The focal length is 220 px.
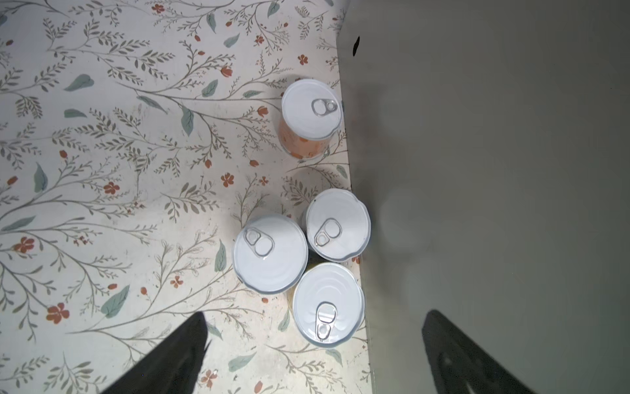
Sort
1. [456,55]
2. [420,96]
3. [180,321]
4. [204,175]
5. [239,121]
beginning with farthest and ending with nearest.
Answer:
[239,121]
[204,175]
[180,321]
[420,96]
[456,55]

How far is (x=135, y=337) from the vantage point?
9.23 inches

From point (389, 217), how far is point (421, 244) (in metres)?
0.048

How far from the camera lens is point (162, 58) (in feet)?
0.993

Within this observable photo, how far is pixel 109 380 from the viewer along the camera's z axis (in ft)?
0.733

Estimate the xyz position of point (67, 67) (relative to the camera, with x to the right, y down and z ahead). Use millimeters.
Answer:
(-308, -151, 275)

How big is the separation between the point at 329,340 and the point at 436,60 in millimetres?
243

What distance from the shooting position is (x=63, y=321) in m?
0.225

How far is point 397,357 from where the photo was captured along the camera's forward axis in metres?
0.216

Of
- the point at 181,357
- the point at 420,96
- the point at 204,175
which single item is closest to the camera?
the point at 181,357

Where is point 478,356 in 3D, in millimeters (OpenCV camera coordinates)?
(51, 46, 68)

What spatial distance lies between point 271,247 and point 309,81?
18.9cm

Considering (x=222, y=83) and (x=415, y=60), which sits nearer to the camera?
(x=415, y=60)

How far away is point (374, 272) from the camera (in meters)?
0.258

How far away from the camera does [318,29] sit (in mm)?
367

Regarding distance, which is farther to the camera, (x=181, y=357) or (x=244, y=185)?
(x=244, y=185)

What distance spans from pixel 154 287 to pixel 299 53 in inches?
14.11

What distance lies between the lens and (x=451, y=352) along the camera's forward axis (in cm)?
7.5

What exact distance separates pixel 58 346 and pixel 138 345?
0.071m

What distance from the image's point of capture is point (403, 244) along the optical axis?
8.07 inches

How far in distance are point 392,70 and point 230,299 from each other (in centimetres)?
29.0

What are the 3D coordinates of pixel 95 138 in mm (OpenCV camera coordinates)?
(-263, -65, 265)
